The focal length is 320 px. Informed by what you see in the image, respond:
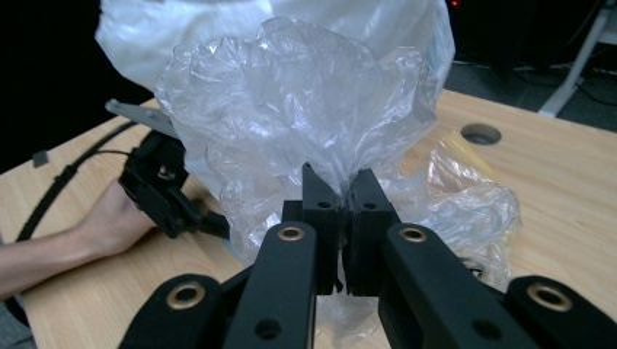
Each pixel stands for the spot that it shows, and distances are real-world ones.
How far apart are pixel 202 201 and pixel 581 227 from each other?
16.10 inches

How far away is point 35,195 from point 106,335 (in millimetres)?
290

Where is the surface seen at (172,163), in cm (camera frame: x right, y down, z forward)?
(-12.7, -1.0, 29.7)

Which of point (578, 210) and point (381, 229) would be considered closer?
point (381, 229)

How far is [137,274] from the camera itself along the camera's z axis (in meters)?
0.331

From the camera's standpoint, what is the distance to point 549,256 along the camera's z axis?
0.289 metres

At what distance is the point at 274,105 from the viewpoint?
0.124 metres

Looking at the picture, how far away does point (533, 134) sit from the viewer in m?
0.410

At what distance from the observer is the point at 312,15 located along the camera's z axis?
6.17 inches

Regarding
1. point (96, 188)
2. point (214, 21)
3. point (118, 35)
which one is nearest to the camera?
point (214, 21)

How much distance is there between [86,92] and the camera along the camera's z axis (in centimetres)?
100.7

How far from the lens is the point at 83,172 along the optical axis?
0.476 meters

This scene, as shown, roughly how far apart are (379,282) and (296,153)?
0.057 meters

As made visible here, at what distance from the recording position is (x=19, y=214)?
0.427 m

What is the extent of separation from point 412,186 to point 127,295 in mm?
310

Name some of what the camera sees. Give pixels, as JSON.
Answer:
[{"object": "clear wrapper", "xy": [306, 109]}]

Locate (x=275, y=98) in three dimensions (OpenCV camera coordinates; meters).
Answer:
(-0.013, -0.030, 0.124)
